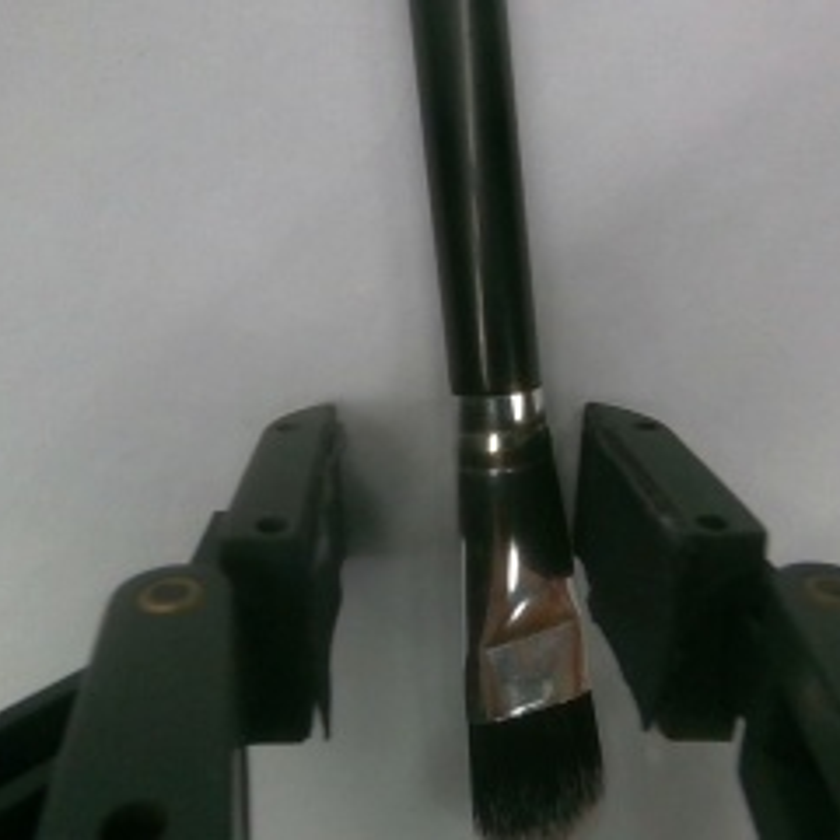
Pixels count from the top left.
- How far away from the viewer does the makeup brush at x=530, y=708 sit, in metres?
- Estimated at 0.089 m.
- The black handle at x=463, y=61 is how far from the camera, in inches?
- It's 3.1 in away.
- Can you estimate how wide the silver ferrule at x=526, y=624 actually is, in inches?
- About 0.5 in, judging by the image.
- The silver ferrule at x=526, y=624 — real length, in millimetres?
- About 37 mm, I think.
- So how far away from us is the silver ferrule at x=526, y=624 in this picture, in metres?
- 0.088 m, roughly.
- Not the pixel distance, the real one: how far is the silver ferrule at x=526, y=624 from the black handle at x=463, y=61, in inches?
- ~2.4 in
